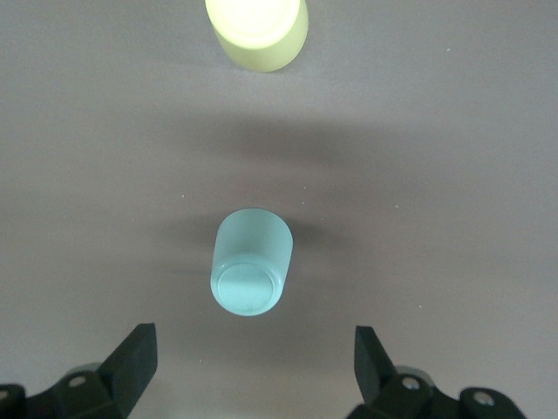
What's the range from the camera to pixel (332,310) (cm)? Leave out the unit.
36.5
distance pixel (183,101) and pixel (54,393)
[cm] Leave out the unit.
24.8
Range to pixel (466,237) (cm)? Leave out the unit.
33.3
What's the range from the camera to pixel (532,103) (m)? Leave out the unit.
0.290
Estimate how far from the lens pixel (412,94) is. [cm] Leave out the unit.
29.0
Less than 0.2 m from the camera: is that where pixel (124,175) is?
Nope.
